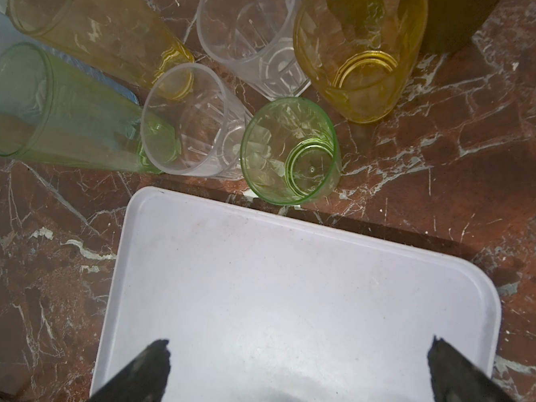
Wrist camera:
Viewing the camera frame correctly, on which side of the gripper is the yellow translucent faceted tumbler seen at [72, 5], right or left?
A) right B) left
B)
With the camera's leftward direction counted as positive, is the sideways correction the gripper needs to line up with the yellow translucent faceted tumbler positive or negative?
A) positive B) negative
A)
